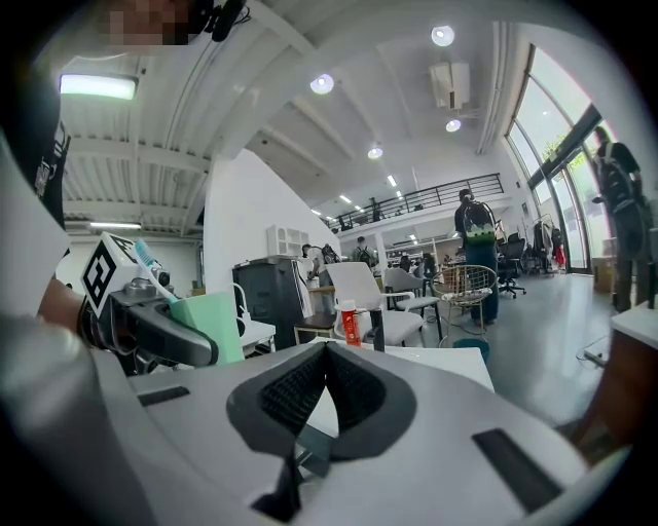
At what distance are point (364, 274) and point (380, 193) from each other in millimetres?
6506

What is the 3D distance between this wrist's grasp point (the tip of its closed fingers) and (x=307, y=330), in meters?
1.180

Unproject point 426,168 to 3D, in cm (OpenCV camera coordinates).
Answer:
(386.5, -380.4, 499.4)

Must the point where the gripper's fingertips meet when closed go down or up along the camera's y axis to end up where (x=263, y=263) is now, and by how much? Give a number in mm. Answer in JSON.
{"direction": "up", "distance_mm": 64}

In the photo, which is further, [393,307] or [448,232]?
[448,232]

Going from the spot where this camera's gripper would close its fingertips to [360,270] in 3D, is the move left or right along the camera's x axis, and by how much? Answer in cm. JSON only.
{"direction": "right", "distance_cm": 27.8}

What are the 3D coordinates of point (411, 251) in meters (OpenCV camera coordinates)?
(3.559, -0.579, 6.179)

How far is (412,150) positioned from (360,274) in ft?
21.836

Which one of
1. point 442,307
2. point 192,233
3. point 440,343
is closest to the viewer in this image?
point 440,343

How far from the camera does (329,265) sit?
1168mm

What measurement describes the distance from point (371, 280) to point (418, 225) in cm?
555.6

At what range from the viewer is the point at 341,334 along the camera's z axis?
1045 millimetres

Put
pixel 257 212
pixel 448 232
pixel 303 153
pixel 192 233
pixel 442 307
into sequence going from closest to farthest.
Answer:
pixel 442 307
pixel 257 212
pixel 192 233
pixel 303 153
pixel 448 232

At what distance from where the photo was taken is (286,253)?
9.652 ft

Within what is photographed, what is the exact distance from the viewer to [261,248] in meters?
2.699

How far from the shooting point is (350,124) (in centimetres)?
430.4

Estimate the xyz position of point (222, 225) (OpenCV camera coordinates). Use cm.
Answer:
(-112.5, -41.7, 143.7)

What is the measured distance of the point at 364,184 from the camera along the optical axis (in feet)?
20.143

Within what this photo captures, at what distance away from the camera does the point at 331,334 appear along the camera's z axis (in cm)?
109.5

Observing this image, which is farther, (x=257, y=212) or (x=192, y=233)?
(x=192, y=233)

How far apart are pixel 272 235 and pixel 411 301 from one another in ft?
8.308

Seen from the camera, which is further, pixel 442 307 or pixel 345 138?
pixel 345 138

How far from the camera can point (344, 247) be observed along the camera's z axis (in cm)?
682.4

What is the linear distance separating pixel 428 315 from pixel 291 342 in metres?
2.034

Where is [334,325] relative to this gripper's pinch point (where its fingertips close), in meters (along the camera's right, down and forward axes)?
(0.052, 0.402, 1.014)

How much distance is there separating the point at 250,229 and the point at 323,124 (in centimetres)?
445.4

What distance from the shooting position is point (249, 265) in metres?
1.360
